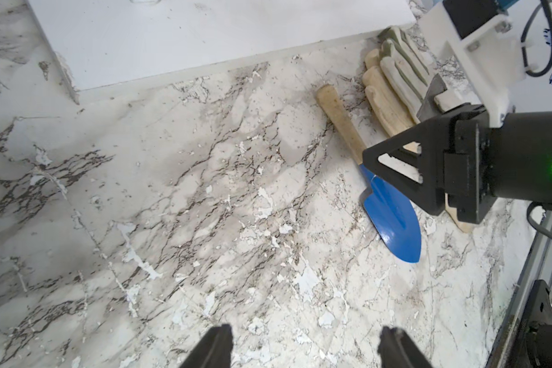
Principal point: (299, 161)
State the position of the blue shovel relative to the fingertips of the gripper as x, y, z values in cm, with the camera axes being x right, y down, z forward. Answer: (9.4, -0.8, 24.3)
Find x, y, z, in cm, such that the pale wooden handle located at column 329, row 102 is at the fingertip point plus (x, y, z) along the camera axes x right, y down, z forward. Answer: (2.7, -12.0, 23.6)
